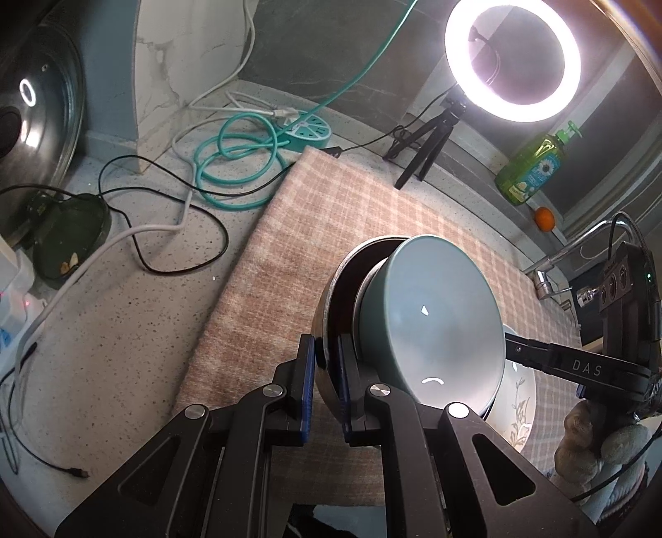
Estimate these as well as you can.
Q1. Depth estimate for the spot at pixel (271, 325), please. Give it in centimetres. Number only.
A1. 22.6

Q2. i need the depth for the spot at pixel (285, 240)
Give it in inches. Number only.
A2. 10.6

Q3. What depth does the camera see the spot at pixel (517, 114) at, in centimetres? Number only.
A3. 27.9

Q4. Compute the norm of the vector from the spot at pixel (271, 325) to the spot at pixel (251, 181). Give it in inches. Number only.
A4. 8.6

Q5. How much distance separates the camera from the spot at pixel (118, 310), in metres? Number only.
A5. 0.197

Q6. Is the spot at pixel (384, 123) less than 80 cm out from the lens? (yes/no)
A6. yes

